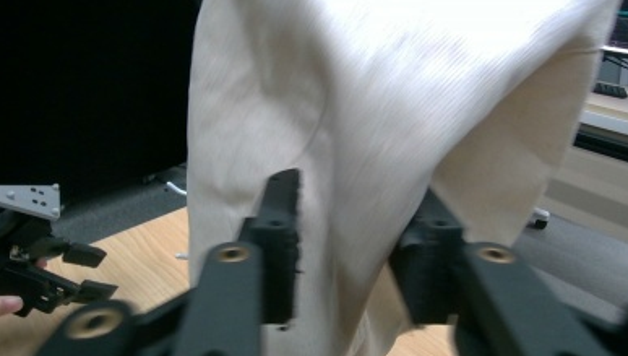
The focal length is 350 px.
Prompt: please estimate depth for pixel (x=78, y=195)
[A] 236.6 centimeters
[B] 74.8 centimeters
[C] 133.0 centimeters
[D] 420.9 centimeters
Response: [C] 133.0 centimeters

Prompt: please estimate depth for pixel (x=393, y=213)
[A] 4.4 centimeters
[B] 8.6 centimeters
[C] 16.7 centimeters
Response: [B] 8.6 centimeters

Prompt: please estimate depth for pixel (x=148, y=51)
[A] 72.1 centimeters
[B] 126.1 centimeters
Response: [B] 126.1 centimeters

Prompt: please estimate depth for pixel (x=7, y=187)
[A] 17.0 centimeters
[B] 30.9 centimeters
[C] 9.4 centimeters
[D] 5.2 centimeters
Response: [B] 30.9 centimeters

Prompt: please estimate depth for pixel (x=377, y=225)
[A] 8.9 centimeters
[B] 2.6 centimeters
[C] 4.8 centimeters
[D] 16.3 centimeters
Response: [A] 8.9 centimeters

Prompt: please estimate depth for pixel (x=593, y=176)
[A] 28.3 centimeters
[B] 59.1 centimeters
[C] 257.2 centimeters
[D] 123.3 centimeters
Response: [D] 123.3 centimeters

